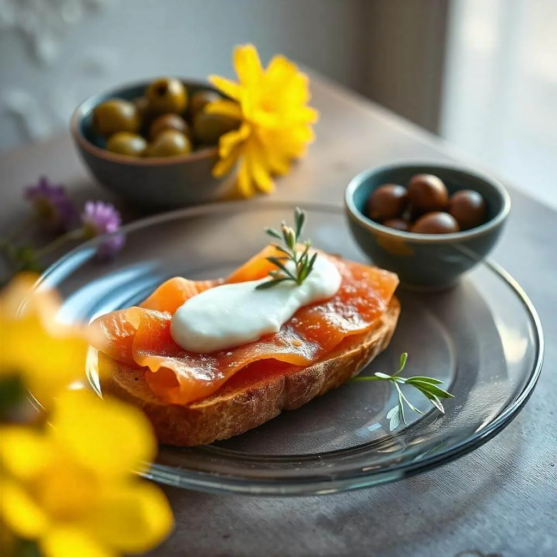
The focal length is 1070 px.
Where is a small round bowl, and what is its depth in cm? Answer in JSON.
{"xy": [148, 171], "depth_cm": 60.3}
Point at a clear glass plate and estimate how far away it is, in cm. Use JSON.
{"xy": [346, 415], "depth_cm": 46.7}
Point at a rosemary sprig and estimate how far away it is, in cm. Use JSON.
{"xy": [416, 383], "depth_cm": 46.5}
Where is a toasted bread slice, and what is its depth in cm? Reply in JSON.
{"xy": [246, 389], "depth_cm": 45.1}
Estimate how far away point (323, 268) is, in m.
0.504
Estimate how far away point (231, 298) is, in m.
0.481
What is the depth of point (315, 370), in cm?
46.5
